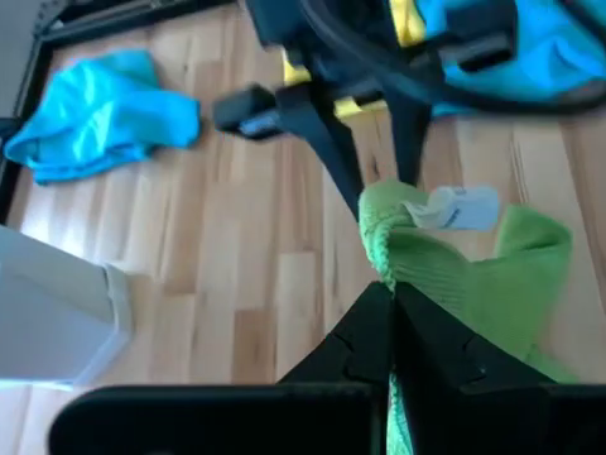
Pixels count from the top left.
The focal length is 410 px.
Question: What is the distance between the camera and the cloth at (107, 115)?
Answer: About 45.8 centimeters

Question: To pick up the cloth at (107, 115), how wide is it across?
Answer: About 13.1 centimeters

